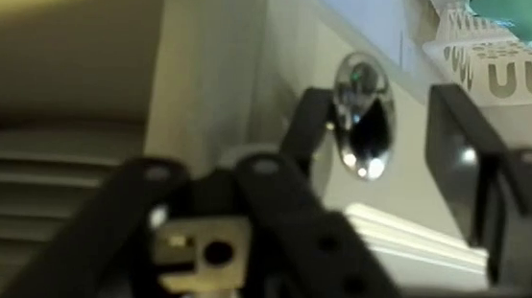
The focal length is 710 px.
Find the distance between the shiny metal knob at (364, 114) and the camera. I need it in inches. Approximately 6.5 inches.
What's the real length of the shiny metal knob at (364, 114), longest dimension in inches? Approximately 1.2 inches.
